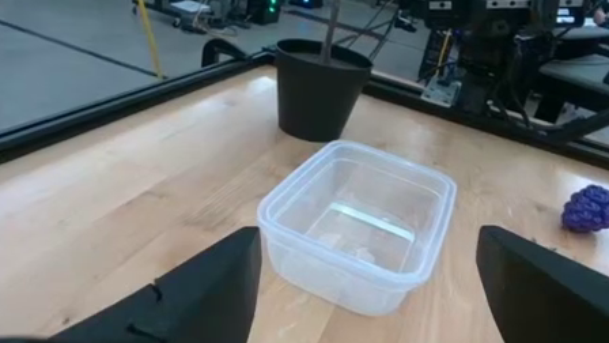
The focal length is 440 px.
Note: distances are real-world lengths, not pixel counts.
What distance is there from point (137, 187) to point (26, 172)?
9.0 centimetres

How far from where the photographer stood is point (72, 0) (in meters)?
4.34

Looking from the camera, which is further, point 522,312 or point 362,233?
point 362,233

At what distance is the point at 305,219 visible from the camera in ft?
1.23

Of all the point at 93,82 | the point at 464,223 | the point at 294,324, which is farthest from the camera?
the point at 93,82

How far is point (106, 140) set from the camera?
0.45 meters

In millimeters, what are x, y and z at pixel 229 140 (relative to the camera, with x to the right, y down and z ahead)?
(-83, -34, 500)

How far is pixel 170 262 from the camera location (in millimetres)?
314

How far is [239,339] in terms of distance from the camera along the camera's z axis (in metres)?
0.09

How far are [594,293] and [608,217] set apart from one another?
0.46 metres

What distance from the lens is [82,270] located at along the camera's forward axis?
0.29 metres

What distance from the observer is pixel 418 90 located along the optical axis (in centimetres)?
77.5

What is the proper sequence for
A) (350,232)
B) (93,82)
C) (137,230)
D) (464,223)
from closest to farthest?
(137,230) → (350,232) → (464,223) → (93,82)

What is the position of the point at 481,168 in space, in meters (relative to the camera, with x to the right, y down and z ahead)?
(0.231, -0.004, 0.556)

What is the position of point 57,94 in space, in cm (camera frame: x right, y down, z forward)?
(-136.3, -42.5, 251.9)

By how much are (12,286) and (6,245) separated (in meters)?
0.04

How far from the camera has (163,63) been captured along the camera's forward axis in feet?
10.93

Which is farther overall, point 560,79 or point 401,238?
point 560,79

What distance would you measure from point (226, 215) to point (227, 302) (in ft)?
0.97

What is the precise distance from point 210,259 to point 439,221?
263mm

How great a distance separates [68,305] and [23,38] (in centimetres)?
364.7

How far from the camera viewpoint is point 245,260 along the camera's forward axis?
92mm
